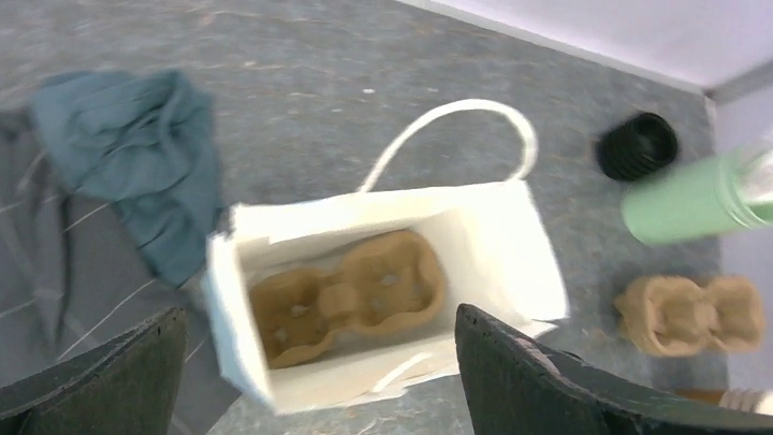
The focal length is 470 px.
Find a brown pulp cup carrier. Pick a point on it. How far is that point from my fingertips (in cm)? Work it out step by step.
Where the fingertips would meet: pixel (319, 317), depth ≈ 14.9 cm
Brown pulp cup carrier: pixel (686, 317), depth ≈ 63.8 cm
Ahead = object depth − fingertip depth = 63.8 − 14.9 = 48.9 cm
Right of the fingertips ≈ 50.3 cm
Down from the fingertips ≈ 6.2 cm
Total distance = √(ahead² + right² + down²) = √(48.9² + 50.3² + 6.2²) = 70.4 cm
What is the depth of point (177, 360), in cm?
14.1
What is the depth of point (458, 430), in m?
0.584
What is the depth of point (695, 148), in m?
0.776
